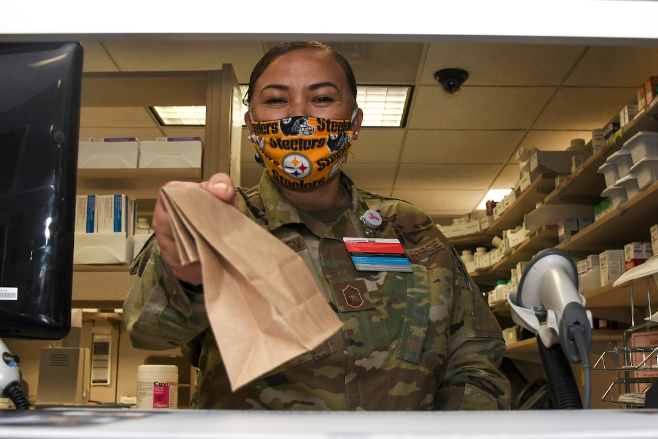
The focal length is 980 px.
The straight-line distance between the brown paper bag at (248, 285) and the face mask at (302, 149) is 1.6ft.
Along the camera's viewing axis, the face mask at (302, 149) is 5.4ft out.
The nearer to the camera, of the brown paper bag and the white cardboard box on shelf at (554, 214), is the brown paper bag.
The camera is separated from pixel (13, 84) by 4.5ft.
Pixel (112, 89) lies at roughly 8.9ft from the camera.
The z-distance from the camera to pixel (591, 77) is 10.9ft.
